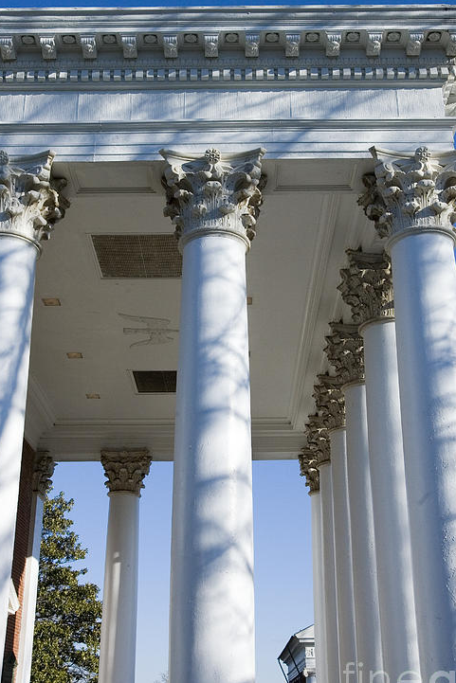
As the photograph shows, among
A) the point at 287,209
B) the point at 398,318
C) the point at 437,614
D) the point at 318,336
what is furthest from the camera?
the point at 318,336

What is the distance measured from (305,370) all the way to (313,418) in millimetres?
1401

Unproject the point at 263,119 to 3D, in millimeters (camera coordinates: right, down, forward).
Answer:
(629, -3973, 14727)

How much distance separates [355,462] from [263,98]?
8.38 meters

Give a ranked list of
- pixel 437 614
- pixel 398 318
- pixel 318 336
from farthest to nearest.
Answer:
pixel 318 336 → pixel 398 318 → pixel 437 614

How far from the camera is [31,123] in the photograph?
14801 millimetres

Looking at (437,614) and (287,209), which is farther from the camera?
(287,209)

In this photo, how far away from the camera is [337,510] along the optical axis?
20874 millimetres

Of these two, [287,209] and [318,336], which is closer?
[287,209]

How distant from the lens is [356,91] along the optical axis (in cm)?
1504

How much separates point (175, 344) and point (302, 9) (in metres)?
11.0

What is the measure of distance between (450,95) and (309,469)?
14.1 meters

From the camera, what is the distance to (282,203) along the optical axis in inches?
648

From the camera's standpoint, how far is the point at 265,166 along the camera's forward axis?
14588 millimetres

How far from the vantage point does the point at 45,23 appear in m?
14.6

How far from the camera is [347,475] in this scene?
19221mm

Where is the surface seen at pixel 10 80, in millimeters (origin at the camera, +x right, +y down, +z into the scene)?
(-3985, -4803, 15115)

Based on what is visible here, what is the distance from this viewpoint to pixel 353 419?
18.9 m

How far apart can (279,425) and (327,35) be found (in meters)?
15.9

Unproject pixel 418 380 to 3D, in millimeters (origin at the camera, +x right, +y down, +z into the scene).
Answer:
(2876, 587, 12434)

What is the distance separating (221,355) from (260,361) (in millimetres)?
11473

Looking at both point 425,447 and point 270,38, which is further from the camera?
point 270,38

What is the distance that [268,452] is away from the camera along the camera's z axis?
28598mm
